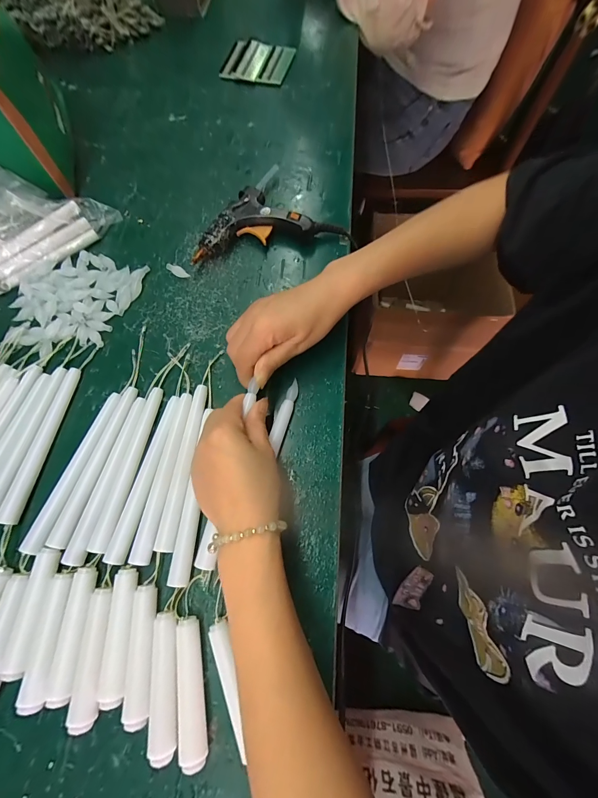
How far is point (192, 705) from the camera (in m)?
0.23
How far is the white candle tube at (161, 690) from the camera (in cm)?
24.3
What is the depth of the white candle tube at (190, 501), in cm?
29.7
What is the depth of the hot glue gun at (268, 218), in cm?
39.0
